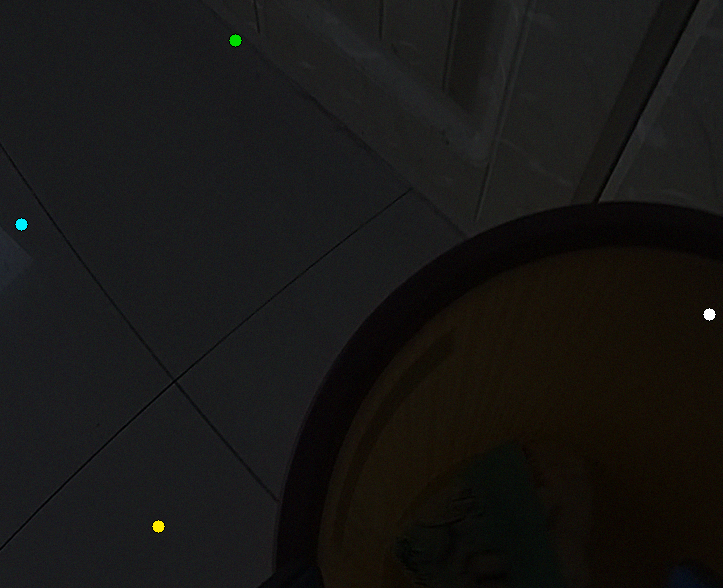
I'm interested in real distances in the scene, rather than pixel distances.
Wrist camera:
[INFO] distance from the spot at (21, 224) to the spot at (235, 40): 239mm
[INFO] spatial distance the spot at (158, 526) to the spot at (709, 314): 359mm
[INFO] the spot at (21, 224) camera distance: 553mm
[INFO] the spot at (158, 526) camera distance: 450mm
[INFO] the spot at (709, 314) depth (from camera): 267mm
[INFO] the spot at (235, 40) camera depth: 619mm
